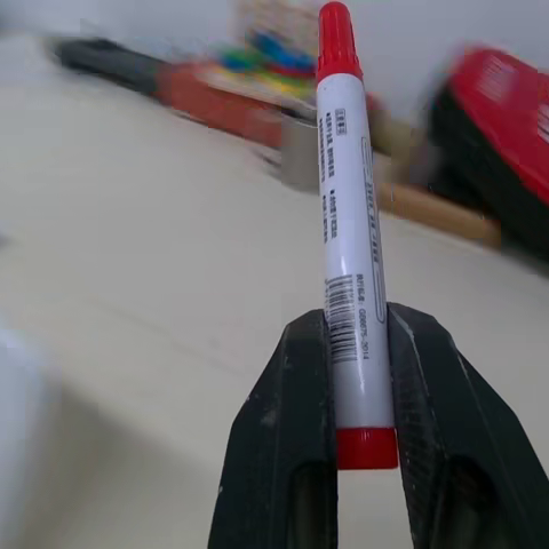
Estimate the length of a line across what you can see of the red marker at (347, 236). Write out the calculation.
Physical size ~ 1.2 cm
Edge pixels: (324, 238), (378, 234)
Size in the image = sqrt((378 - 324)**2 + (238 - 234)**2) = 54 px
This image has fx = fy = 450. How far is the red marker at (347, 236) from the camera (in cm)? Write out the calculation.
Distance = focal length * physical size / size in the image = 450 * 1.2 / 54 = 10.0 cm
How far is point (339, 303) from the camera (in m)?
0.092
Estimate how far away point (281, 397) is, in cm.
6.7
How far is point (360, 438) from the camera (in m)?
0.080
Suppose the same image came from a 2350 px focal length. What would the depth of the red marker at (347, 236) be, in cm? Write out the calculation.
Distance = focal length * physical size / size in the image = 2350 * 1.2 / 54 = 52.2 cm
